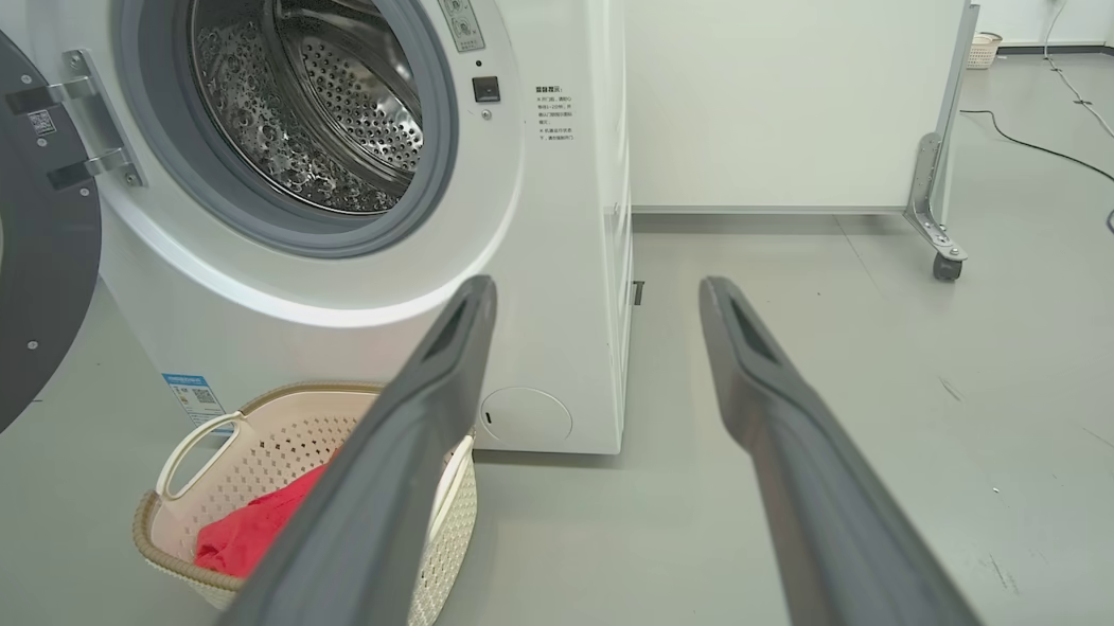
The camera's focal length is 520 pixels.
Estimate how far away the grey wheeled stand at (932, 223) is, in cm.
98.8
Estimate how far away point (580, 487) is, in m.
0.63
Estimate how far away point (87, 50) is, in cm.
46.2
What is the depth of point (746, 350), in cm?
9.4
